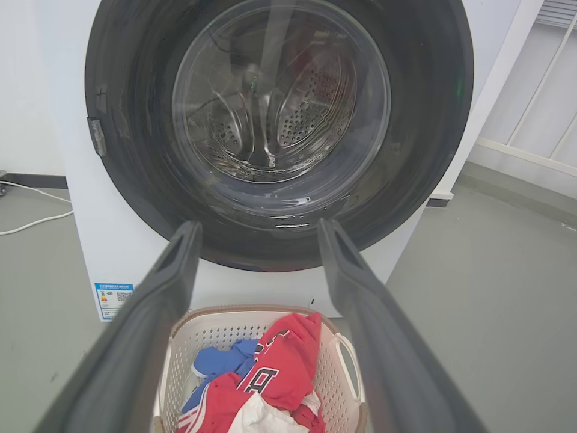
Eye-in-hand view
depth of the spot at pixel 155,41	13 inches.
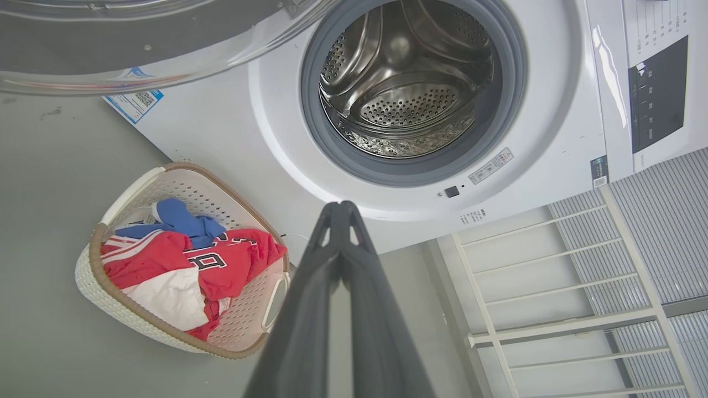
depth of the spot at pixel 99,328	15 inches.
